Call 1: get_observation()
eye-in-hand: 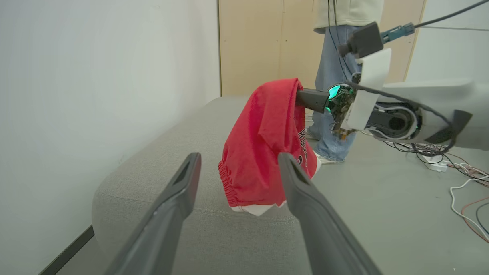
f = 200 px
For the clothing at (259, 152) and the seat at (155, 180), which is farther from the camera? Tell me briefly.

I'd go with the seat.

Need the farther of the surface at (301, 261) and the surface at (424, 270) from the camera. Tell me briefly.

The surface at (424, 270) is farther.

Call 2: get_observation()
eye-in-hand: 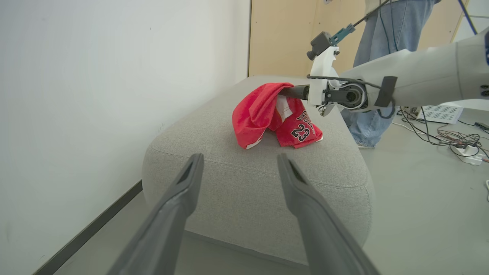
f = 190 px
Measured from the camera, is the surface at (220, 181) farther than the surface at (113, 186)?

No.

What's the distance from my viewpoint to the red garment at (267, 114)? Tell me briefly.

The red garment at (267, 114) sits about 358 millimetres away.

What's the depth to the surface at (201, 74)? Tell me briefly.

1094 millimetres or so.

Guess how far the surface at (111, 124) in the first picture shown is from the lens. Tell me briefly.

The camera is 776 millimetres from the surface at (111, 124) in the first picture shown.

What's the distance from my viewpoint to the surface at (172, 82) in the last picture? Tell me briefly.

It's 856 millimetres away.

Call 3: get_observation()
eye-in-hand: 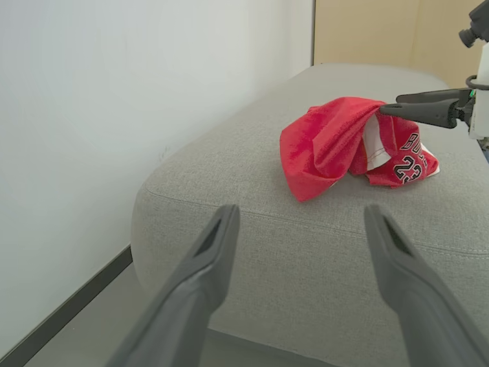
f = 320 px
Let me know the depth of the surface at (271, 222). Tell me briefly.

401 millimetres, roughly.

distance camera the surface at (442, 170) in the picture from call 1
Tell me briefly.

It's about 1130 millimetres away.

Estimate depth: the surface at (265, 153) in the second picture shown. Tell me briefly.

I'd say 411 millimetres.

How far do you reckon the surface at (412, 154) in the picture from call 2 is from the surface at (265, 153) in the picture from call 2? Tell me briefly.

Best guess: 1248 millimetres.

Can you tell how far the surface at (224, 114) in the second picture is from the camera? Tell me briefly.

557 millimetres, roughly.

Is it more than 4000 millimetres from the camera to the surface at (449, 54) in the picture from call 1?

No.

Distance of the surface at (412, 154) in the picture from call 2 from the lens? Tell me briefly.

The surface at (412, 154) in the picture from call 2 sits about 1131 millimetres away.

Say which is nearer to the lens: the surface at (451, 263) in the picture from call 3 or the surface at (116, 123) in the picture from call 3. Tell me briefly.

That's the surface at (451, 263) in the picture from call 3.

